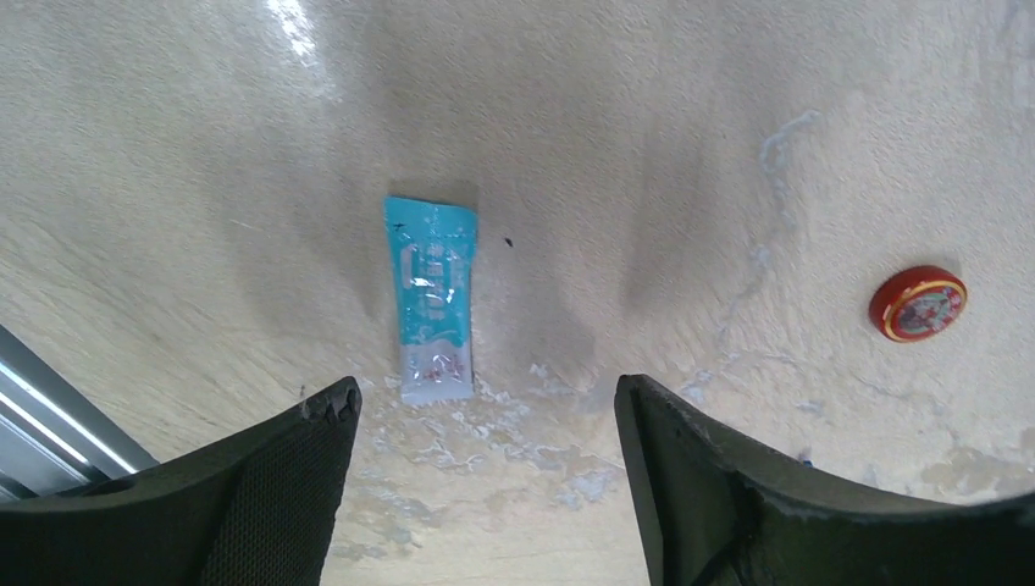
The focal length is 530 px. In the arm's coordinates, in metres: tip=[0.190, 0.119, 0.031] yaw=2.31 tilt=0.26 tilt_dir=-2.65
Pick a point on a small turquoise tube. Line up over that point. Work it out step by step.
Small turquoise tube: pixel (429, 228)
Where the gripper would land: (496, 338)
Error right in the picture ≈ -0.017 m
Error up in the picture ≈ 0.041 m
Picture right, in the arm's axes = (cos(yaw), sin(yaw)) = (cos(2.31), sin(2.31)) = (-0.674, 0.739)
Picture up, in the arm's axes = (-sin(yaw), cos(yaw)) = (-0.739, -0.674)
Move = error right · picture right + error up · picture up = -0.017 · (-0.674, 0.739) + 0.041 · (-0.739, -0.674) = (-0.019, -0.040) m
Goal = tip + move = (0.190, 0.119) + (-0.019, -0.040) = (0.171, 0.079) m
Distance to move = √((-0.019)² + (-0.040)²) = 0.044 m
Lined up before the move (within 0.02 m)? 0.044 ≥ 0.02, so no
